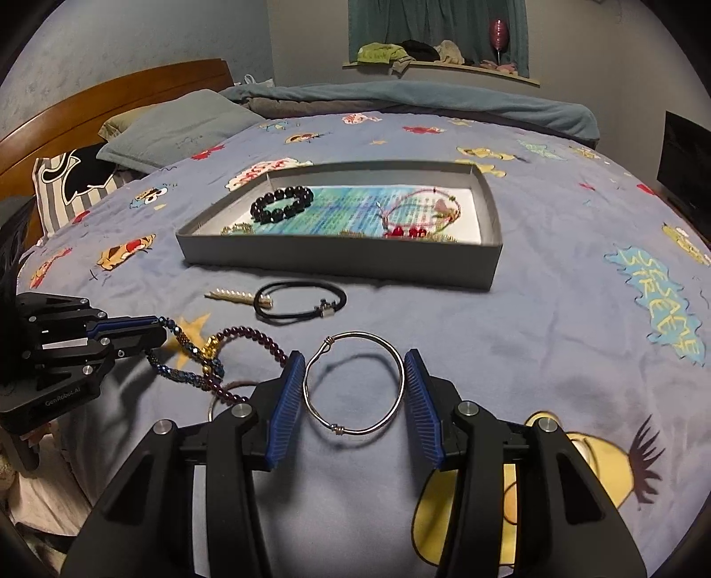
[INFO] lens-to-surface at x=554, y=216 distance: 24.4 centimeters.
[INFO] est. distance the surface at x=316, y=147 to the surface at x=203, y=373: 56.1 centimeters.
[INFO] the surface at x=456, y=353 camera range: 13.5 centimeters.
[INFO] the surface at x=203, y=373 depth value: 14.7 centimeters.
[INFO] lens-to-surface at x=385, y=486 distance: 9.6 centimeters.
[INFO] measured depth of the surface at x=316, y=147: 56.1 centimeters.
[INFO] the surface at x=524, y=100 distance from lens: 76.1 centimeters.
[INFO] measured depth of the surface at x=514, y=391: 11.3 centimeters.
